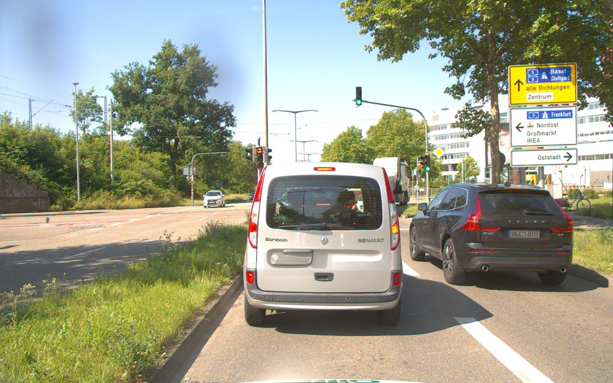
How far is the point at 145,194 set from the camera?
50.8 meters

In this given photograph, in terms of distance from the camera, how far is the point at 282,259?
18.1 ft

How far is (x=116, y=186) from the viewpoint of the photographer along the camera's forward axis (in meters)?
48.6

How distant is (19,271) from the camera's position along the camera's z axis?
10.8m

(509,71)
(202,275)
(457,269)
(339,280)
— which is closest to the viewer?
(339,280)

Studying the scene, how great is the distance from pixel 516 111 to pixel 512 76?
1005 millimetres

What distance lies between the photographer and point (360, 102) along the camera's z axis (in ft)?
78.0

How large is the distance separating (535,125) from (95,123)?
49747 mm

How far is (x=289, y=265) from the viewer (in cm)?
541

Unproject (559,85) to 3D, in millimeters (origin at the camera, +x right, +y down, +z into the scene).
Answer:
(7387, -2939, 15385)

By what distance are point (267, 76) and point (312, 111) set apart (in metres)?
36.5

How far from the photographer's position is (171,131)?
68719 mm

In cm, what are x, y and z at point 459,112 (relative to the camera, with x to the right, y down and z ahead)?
(569, -280, 1984)

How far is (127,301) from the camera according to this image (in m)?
5.13

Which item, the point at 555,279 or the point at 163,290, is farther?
the point at 555,279

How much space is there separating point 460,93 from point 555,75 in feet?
14.8

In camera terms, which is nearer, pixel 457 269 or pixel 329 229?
pixel 329 229

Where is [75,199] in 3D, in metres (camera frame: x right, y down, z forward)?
(-20.07, 0.88, 43.85)

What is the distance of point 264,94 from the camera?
2388cm

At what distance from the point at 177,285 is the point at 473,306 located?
154 inches

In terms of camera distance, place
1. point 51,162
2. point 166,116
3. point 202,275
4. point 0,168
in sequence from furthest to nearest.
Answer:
1. point 166,116
2. point 51,162
3. point 0,168
4. point 202,275

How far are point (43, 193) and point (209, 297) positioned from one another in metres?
40.5

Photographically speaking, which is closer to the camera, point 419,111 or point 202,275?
point 202,275
